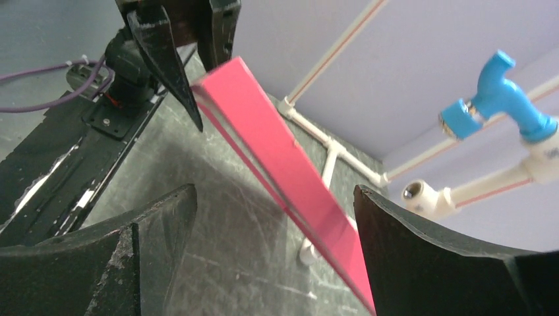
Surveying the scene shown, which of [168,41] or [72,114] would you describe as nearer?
[168,41]

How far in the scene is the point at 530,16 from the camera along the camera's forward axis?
2.079 feet

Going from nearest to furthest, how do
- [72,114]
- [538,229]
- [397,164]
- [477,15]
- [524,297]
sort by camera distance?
[524,297], [72,114], [538,229], [477,15], [397,164]

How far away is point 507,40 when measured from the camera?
67.6 centimetres

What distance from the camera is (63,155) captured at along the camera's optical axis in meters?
0.436

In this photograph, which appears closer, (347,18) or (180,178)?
(180,178)

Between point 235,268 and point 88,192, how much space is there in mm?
267

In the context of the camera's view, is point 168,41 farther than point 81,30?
No

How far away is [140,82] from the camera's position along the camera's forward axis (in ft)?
1.548

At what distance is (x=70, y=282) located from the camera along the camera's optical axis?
0.063 m

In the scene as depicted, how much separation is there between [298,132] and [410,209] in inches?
18.42

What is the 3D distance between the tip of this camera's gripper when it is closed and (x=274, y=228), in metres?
0.467

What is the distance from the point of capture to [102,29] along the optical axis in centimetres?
60.4

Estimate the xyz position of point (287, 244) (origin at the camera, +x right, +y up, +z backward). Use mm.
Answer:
(6, -183, -593)

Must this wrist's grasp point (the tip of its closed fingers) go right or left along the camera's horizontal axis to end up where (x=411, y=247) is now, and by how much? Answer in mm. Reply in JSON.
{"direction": "right", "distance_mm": 42}

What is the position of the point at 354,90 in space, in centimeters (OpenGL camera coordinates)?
(20.2, 19.0, -82.2)

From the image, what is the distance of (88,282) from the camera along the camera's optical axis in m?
0.069

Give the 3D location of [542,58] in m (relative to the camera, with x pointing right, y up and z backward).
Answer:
(0.632, 0.241, -0.693)

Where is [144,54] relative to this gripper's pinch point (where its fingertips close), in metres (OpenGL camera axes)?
(-0.093, 0.091, -0.050)

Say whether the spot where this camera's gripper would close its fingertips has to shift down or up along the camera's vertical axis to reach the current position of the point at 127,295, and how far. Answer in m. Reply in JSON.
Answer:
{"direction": "down", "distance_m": 0.024}

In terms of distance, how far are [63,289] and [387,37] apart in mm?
775

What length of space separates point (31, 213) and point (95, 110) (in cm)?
19.5

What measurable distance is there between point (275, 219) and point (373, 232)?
506 mm

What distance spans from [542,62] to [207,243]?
0.873m

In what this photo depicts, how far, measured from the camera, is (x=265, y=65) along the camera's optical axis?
794 millimetres

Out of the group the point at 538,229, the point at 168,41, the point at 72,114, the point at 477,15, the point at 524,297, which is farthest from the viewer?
the point at 477,15

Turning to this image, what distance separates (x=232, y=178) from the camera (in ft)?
1.975
